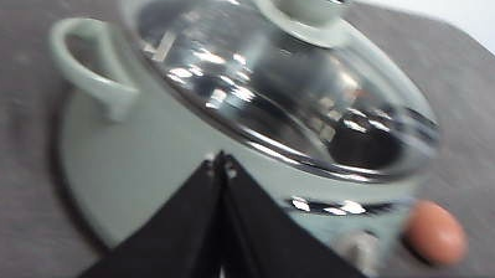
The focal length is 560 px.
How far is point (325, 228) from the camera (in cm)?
30.0
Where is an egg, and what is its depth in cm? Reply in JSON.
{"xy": [436, 233], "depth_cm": 48.5}
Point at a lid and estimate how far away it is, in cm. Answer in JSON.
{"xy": [294, 109], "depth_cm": 48.0}
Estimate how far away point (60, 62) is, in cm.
30.4
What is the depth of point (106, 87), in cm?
30.2
